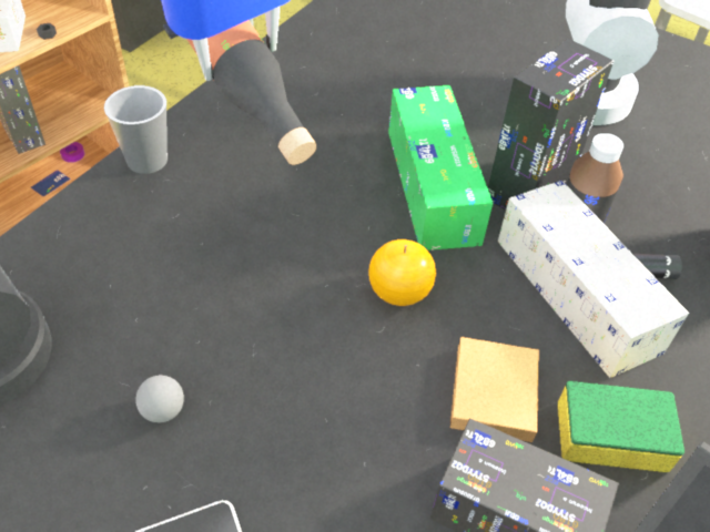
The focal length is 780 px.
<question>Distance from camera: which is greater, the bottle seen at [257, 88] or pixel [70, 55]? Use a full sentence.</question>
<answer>Of the bottle seen at [257, 88] and pixel [70, 55], the one sitting further away is pixel [70, 55].</answer>
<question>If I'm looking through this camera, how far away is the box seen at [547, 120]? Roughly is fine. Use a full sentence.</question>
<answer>From where the picture was taken, the box seen at [547, 120] is about 80 centimetres away.</answer>
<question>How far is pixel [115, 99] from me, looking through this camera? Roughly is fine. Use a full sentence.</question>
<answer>Pixel [115, 99] is at a depth of 90 centimetres.</answer>
